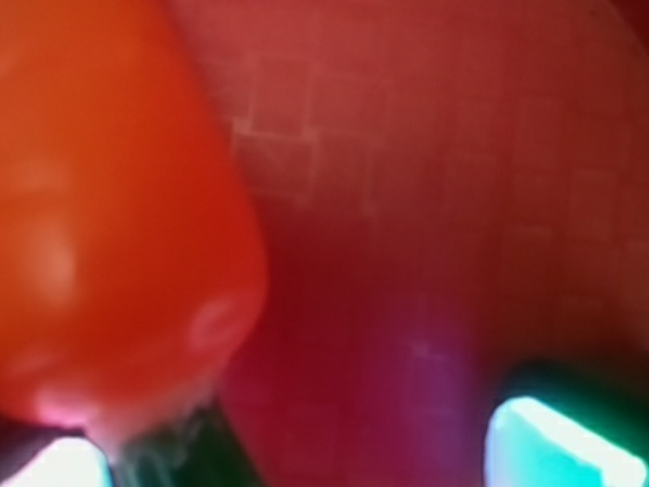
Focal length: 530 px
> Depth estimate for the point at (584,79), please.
Close to 3.6 inches.
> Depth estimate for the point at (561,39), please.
Close to 3.6 inches.
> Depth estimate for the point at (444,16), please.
Close to 3.5 inches.
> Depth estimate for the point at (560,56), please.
Close to 3.6 inches.
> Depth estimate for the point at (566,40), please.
Close to 3.6 inches.
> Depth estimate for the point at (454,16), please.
Close to 3.5 inches.
